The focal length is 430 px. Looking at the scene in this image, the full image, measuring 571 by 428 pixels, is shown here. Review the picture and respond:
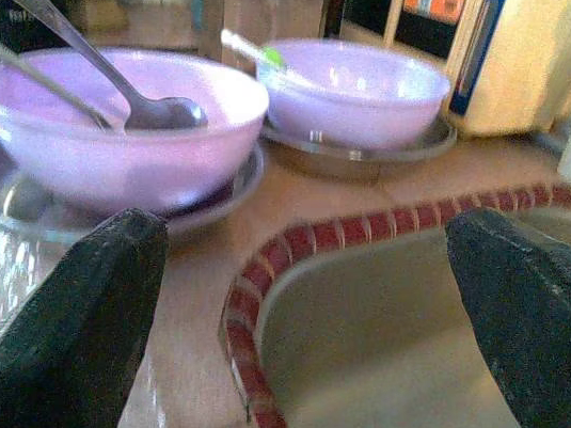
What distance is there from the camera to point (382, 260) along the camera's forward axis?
0.28m

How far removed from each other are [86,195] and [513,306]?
161 millimetres

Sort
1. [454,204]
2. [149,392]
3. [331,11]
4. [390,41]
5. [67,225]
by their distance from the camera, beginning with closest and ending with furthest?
1. [149,392]
2. [67,225]
3. [454,204]
4. [390,41]
5. [331,11]

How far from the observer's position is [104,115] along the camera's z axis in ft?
0.83

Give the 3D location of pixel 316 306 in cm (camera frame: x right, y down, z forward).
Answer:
(1.8, 5.5, 25.6)

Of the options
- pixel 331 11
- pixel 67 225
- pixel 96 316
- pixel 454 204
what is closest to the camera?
pixel 96 316

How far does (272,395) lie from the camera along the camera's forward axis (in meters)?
0.16

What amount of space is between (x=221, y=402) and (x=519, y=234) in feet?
0.39

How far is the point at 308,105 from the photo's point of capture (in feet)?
0.88

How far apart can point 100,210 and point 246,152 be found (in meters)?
0.07

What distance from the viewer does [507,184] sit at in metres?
0.33

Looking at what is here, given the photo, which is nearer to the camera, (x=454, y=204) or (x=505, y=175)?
(x=454, y=204)

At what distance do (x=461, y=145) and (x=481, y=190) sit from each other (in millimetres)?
70

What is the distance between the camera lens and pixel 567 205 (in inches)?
12.99

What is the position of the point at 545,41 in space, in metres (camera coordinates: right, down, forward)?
(0.200, -0.133, 0.325)

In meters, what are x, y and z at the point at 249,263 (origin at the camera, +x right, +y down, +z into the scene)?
(-0.019, 0.025, 0.218)

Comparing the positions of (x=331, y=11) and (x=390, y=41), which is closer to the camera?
(x=390, y=41)

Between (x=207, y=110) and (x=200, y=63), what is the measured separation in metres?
0.04

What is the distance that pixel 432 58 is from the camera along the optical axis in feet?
1.19

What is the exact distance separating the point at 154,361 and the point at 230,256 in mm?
68

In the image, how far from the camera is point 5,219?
169 millimetres

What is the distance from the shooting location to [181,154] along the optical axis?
0.18 m

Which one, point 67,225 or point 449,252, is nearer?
point 449,252
